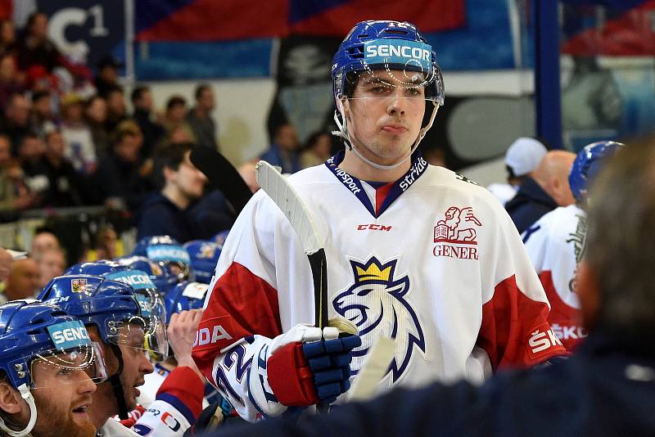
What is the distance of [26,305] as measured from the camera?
16.9 ft

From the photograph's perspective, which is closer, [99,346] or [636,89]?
[99,346]

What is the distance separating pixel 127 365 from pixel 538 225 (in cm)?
311

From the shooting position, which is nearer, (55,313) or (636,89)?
(55,313)

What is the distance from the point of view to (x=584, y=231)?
829cm

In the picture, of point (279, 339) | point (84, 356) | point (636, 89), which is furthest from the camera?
point (636, 89)

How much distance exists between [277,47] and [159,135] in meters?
2.23

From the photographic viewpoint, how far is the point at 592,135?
41.4 ft

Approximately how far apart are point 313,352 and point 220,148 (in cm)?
1614

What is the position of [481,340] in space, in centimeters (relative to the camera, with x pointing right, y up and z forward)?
(36, -29, 476)

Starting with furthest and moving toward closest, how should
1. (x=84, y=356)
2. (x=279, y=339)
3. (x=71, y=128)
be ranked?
(x=71, y=128) > (x=84, y=356) > (x=279, y=339)

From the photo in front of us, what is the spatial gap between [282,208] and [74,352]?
2.77 feet

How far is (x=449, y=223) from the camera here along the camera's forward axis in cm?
473

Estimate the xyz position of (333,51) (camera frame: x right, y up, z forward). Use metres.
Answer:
(0.06, 1.67, 20.17)

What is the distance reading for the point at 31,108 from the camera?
17.3 meters

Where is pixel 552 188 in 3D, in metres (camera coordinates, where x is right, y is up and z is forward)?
(1.15, 0.15, 10.38)

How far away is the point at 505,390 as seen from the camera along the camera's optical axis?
2.23m

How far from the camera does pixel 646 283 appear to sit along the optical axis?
207 cm

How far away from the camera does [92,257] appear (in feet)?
41.9

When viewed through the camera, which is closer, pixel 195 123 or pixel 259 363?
pixel 259 363

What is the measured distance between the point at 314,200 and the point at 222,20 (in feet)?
51.5

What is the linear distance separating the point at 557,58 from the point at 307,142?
686 centimetres

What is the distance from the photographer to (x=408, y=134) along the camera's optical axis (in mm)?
4864
